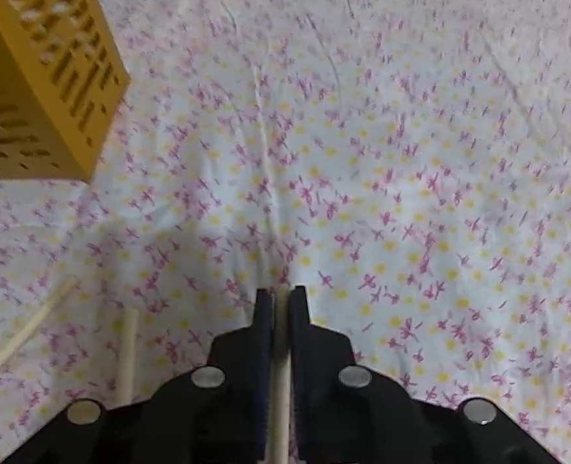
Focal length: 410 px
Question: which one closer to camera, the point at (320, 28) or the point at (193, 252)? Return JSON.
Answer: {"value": "point at (193, 252)"}

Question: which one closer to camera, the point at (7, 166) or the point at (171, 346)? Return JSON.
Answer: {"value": "point at (171, 346)"}

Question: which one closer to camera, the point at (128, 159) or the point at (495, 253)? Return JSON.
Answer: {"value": "point at (495, 253)"}

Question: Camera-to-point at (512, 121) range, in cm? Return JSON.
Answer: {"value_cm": 18.4}

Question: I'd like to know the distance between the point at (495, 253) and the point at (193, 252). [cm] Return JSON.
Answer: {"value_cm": 12.6}

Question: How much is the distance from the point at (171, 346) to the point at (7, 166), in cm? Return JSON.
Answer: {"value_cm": 13.3}

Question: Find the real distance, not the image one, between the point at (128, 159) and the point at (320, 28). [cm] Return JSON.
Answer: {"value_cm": 13.8}

